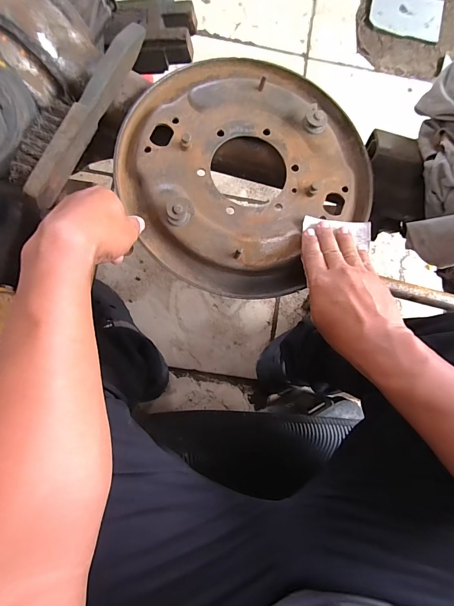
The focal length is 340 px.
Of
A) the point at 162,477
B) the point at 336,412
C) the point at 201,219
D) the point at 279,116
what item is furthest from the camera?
the point at 336,412

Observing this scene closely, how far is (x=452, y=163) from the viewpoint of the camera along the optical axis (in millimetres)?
382

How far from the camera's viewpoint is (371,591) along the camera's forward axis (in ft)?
1.02

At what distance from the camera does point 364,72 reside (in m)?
0.83

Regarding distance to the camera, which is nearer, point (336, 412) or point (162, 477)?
point (162, 477)

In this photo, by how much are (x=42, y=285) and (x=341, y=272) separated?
0.26 m

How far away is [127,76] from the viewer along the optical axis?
40.4 cm

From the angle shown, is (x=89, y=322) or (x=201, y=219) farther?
(x=201, y=219)

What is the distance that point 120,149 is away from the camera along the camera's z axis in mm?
390

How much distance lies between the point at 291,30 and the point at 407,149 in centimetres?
64.4

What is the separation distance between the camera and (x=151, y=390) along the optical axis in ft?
1.91

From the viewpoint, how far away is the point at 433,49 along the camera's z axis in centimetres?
86.1

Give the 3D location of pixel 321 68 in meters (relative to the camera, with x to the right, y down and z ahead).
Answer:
(0.235, -0.580, 0.832)

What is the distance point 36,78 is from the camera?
1.234 ft

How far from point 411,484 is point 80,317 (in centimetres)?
32.6

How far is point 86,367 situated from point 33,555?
0.346 ft

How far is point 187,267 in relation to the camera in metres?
0.38

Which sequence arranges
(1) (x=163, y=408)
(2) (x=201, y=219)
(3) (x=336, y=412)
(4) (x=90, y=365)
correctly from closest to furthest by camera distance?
(4) (x=90, y=365)
(2) (x=201, y=219)
(3) (x=336, y=412)
(1) (x=163, y=408)

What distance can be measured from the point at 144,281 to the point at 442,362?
0.58 metres

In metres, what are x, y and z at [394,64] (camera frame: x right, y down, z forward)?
(0.426, -0.607, 0.856)

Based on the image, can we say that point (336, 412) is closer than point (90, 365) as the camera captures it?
No

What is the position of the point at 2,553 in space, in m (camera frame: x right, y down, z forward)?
(-0.115, 0.129, 0.173)

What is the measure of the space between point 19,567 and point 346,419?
0.44 meters
